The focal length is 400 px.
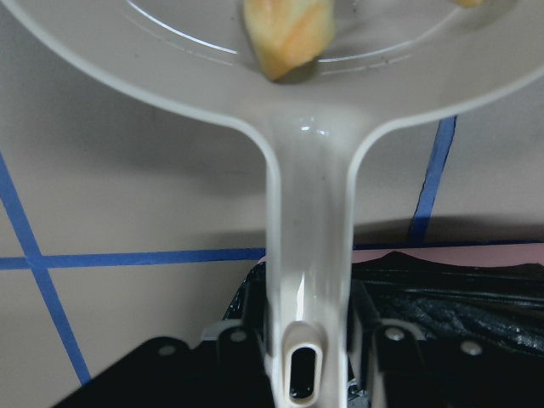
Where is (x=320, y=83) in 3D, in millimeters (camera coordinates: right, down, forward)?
(17, -49, 166)

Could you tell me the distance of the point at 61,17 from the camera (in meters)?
0.122

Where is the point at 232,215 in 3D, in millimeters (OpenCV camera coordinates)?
(-28, 8, 237)

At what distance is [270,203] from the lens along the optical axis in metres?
0.134

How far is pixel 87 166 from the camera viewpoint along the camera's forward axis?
0.212 metres

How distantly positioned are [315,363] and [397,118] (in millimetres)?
93

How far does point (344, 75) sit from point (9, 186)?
0.185m

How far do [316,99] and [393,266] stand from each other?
0.416 feet

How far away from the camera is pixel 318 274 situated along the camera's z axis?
5.87 inches

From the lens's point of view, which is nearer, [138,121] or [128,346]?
[138,121]

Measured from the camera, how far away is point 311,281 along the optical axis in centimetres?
15.0

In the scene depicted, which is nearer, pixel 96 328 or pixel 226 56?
pixel 226 56

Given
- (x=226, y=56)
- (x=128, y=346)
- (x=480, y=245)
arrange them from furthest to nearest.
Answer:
(x=128, y=346)
(x=480, y=245)
(x=226, y=56)

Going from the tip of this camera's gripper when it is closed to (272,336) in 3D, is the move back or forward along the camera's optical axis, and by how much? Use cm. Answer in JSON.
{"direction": "back", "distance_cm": 1.9}

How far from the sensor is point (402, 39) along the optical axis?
172mm

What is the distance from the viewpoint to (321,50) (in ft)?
0.526

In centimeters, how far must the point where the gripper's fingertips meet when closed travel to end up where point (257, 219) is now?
9.0

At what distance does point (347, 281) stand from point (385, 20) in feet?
0.366

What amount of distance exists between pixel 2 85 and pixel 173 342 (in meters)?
0.159

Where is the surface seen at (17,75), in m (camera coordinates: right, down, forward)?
(-0.122, -0.059, 0.184)

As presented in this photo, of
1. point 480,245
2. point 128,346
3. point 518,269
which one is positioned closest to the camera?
point 518,269

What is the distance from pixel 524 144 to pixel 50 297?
0.309 meters

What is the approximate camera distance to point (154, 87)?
123 mm

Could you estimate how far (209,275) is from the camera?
0.860 ft

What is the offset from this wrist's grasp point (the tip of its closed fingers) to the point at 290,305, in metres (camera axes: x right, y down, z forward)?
(-0.007, 0.000, -0.009)

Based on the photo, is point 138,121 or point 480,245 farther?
point 480,245

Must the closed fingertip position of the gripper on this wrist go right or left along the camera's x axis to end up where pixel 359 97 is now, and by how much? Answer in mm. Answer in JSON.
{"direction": "right", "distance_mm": 19}
